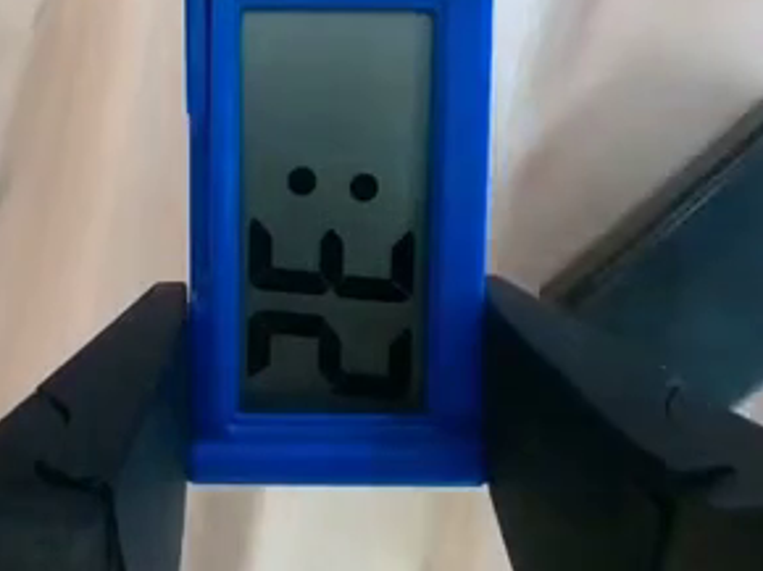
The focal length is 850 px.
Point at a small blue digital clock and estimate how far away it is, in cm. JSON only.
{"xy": [343, 206], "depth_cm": 9.2}
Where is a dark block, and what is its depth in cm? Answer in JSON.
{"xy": [751, 256], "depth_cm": 14.4}
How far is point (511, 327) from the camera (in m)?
0.087
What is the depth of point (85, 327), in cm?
17.3
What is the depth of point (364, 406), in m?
0.094
